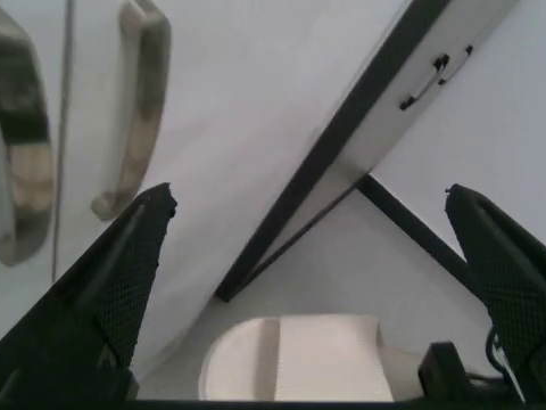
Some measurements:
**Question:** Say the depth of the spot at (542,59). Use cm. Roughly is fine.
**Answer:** It's 98 cm away.

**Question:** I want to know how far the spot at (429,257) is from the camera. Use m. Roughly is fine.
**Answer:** 1.36 m, roughly.

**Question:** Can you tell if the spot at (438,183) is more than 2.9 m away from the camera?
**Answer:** No.

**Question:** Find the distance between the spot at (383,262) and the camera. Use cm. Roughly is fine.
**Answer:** I'd say 124 cm.

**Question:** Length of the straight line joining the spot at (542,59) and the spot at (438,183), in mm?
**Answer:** Estimated: 454 mm.

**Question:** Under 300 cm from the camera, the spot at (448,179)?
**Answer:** Yes.

